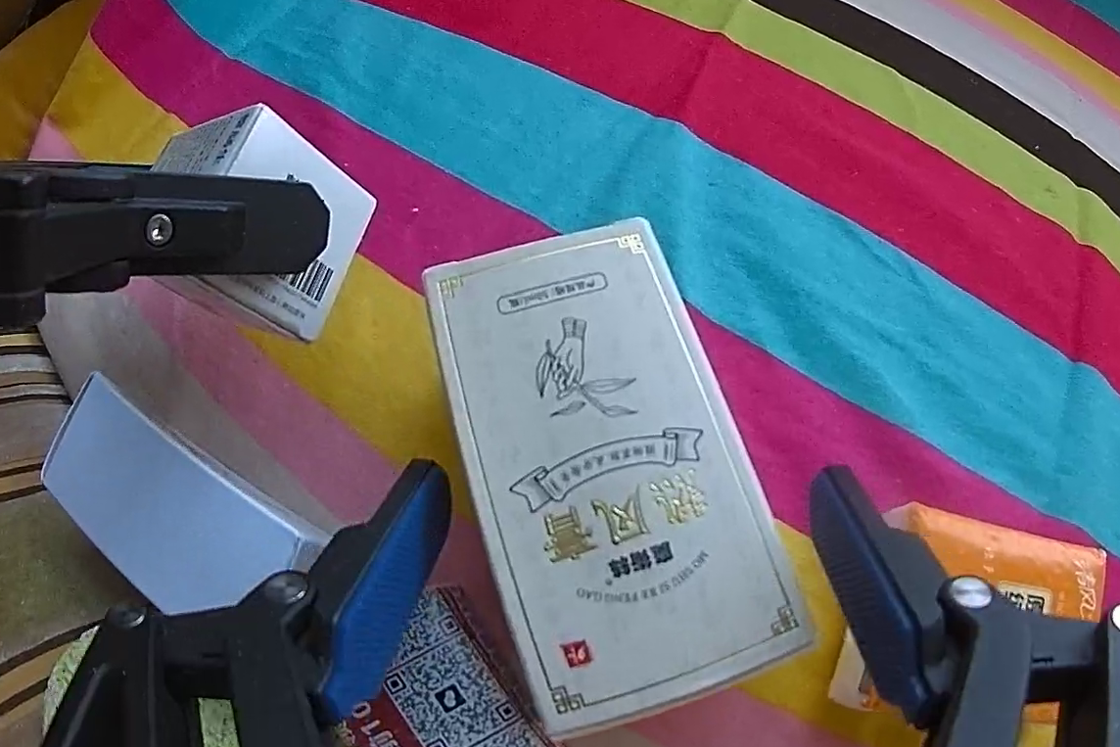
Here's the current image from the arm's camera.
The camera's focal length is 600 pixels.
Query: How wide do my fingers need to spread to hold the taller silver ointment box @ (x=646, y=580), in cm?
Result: Around 5.0cm.
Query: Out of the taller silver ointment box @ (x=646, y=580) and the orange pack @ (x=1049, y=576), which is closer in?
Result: The taller silver ointment box.
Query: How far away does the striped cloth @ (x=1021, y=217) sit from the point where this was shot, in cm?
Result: Around 21.6cm.
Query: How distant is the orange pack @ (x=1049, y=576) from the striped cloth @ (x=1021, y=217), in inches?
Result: Around 6.2in.
